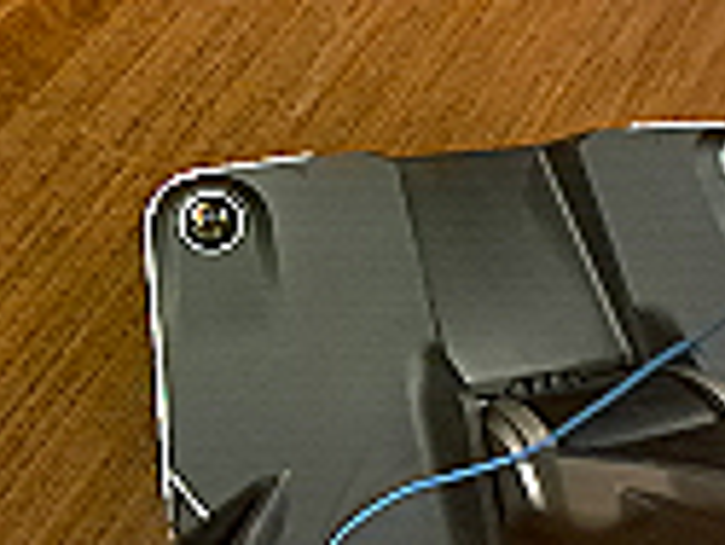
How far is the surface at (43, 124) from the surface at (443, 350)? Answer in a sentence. They're about 62.5 cm apart.
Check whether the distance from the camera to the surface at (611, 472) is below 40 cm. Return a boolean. True
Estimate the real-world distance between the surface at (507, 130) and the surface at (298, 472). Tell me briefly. About 64.9 cm, straight-line.
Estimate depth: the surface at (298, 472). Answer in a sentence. It's roughly 39.9 cm from the lens.
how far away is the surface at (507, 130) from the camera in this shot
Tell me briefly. Estimated at 84.4 cm.
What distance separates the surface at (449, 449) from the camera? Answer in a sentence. That's 40.8 cm.
